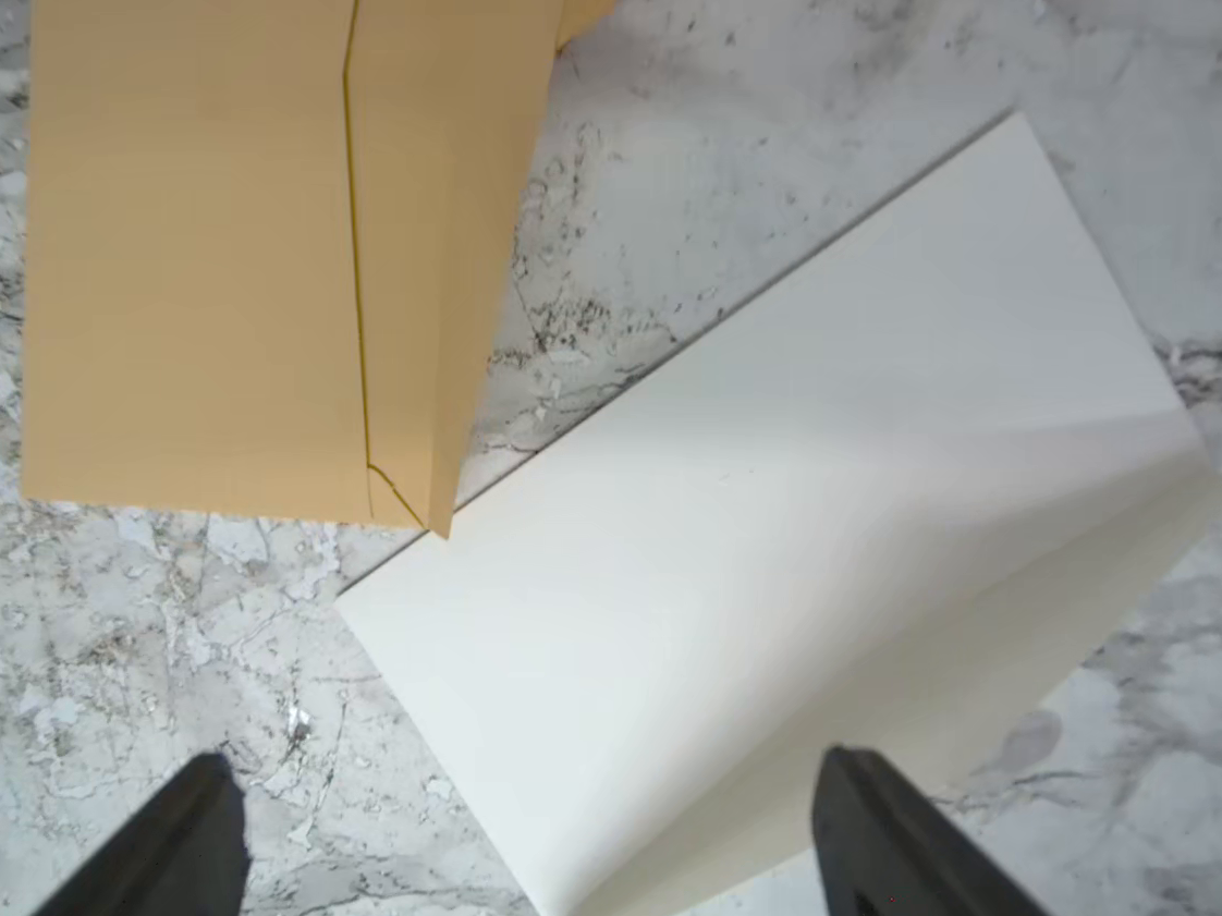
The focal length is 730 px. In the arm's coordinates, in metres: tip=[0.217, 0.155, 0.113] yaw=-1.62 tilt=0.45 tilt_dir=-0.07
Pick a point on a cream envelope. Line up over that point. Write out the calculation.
Cream envelope: pixel (767, 529)
Going straight down, the gripper lands at: (514, 579)
Gap right in the picture: about 0.069 m
Gap up in the picture: about 0.012 m
Picture right, in the arm's axes = (cos(yaw), sin(yaw)) = (cos(-1.62), sin(-1.62)) = (-0.049, -0.999)
Picture up, in the arm's axes = (-sin(yaw), cos(yaw)) = (0.999, -0.049)
Move = gap right * picture right + gap up * picture up = 0.069 * (-0.049, -0.999) + 0.012 * (0.999, -0.049) = (0.009, -0.070) m
New position = tip + move = (0.217, 0.155) + (0.009, -0.070) = (0.226, 0.085) m
Distance to move = sqrt(0.009^2 + (-0.070)^2) = 0.071 m
Lined up before moving (within 0.02 m)? 0.071 >= 0.02, so no
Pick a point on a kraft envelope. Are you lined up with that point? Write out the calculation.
Kraft envelope: pixel (199, 134)
Going straight down, the gripper lands at: (514, 579)
Gap right in the picture: about -0.083 m
Gap up in the picture: about 0.109 m
Picture right, in the arm's axes = (cos(yaw), sin(yaw)) = (cos(-1.62), sin(-1.62)) = (-0.049, -0.999)
Picture up, in the arm's axes = (-sin(yaw), cos(yaw)) = (0.999, -0.049)
Move = gap right * picture right + gap up * picture up = -0.083 * (-0.049, -0.999) + 0.109 * (0.999, -0.049) = (0.113, 0.078) m
New position = tip + move = (0.217, 0.155) + (0.113, 0.078) = (0.330, 0.233) m
Distance to move = sqrt(0.113^2 + 0.078^2) = 0.137 m
Lined up (within 0.02 m)? 0.137 >= 0.02, so no
